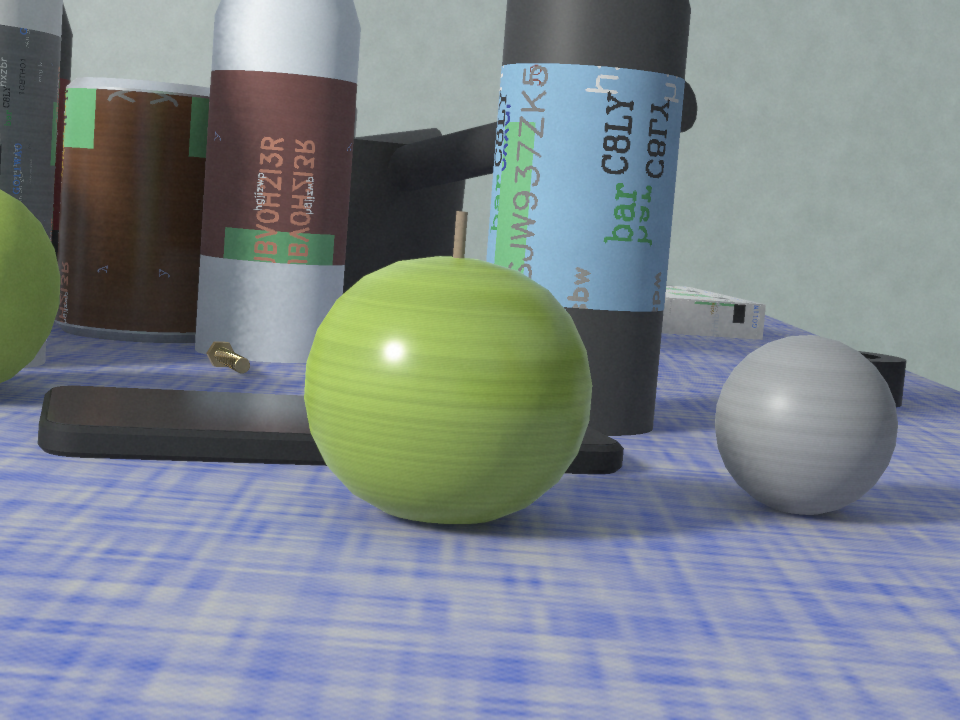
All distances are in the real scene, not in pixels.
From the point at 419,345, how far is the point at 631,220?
0.19m

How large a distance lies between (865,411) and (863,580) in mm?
58

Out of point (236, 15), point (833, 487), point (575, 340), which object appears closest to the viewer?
point (575, 340)

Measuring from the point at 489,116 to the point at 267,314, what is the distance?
3388 mm

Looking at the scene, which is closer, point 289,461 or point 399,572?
point 399,572

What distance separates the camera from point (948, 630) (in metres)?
0.28

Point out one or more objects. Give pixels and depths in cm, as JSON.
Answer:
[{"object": "ball", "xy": [806, 424], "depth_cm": 35.6}]

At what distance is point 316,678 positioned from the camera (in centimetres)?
22.2

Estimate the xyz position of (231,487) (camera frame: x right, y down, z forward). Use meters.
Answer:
(-0.058, 0.030, 0.356)

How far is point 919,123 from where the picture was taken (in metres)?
4.03

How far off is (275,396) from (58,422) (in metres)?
0.09

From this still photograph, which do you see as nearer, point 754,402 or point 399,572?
point 399,572

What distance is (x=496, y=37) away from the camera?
3921mm

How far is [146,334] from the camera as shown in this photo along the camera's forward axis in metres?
0.65

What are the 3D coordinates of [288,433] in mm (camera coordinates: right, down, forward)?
(-49, 19, 390)

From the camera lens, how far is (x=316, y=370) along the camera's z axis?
1.056 ft

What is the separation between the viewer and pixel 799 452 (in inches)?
14.04

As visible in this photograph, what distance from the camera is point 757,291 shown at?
13.277ft
